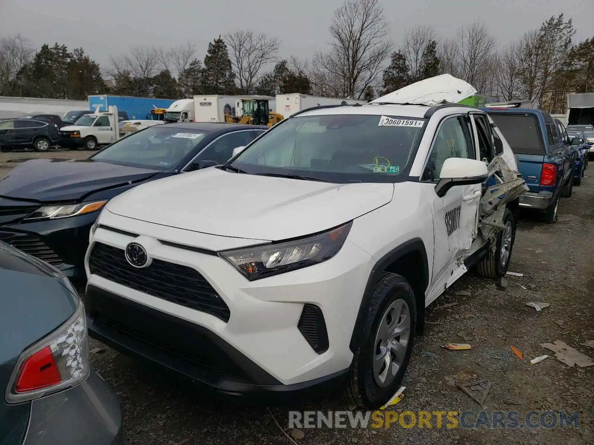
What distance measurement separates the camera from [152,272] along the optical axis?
2262mm

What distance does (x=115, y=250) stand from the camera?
2.46 m

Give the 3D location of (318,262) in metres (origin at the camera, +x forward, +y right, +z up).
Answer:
(2.12, 0.10, -0.19)

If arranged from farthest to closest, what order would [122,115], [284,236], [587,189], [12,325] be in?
[122,115]
[587,189]
[284,236]
[12,325]

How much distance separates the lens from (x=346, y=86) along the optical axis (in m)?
46.2

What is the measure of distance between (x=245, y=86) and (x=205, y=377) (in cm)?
6035

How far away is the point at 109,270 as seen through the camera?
2.51 m

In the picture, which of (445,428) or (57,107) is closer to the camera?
(445,428)

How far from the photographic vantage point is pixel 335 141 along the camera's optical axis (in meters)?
3.51

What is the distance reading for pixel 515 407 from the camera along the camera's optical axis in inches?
109

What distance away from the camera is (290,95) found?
98.5 ft

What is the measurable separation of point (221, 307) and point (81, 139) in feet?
76.0

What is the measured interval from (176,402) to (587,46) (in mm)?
55443

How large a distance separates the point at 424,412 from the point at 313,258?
135 centimetres

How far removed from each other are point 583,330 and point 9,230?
16.4 feet

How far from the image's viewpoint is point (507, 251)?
5.13 meters

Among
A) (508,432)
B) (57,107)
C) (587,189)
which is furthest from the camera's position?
(57,107)

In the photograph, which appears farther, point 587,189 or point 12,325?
point 587,189

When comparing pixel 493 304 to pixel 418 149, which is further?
pixel 493 304

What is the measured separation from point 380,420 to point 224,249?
1450 mm

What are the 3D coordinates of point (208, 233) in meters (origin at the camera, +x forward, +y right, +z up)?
(2.17, -0.44, -0.06)

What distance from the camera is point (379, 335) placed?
253 centimetres

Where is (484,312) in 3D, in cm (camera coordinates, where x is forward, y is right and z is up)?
(423, 179, -86)
